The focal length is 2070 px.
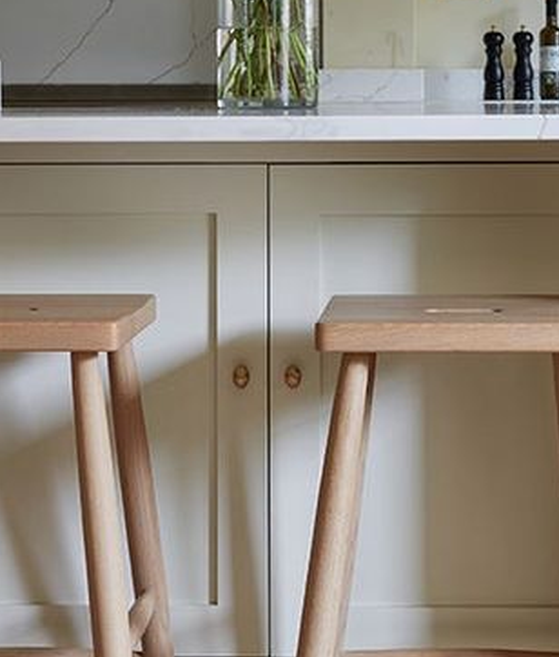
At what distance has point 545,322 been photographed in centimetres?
248

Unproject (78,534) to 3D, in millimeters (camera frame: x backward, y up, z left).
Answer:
(-3014, -298, 290)

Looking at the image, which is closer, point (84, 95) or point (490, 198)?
point (490, 198)

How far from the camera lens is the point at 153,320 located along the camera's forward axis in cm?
290

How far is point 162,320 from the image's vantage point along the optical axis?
2.99 m

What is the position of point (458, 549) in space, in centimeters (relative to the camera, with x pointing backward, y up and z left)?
(-297, -32, -26)

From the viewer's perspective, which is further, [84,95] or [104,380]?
[84,95]

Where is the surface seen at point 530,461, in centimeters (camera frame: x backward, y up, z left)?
(-295, -19, -36)

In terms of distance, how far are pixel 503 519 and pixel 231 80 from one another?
2.46 ft

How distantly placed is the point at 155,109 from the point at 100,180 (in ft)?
0.77

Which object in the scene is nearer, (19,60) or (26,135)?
(26,135)

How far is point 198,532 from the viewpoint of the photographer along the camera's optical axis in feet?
9.83

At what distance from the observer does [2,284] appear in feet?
9.91

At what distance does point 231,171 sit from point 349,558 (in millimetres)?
578

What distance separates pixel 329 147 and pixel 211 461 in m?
0.48

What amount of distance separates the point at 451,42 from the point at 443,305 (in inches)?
149

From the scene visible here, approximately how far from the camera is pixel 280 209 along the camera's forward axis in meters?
2.96

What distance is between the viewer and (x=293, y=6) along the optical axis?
10.1 feet

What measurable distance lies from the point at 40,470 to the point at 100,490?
529 millimetres

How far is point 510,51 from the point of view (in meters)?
6.38

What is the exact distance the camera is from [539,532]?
2.95 metres
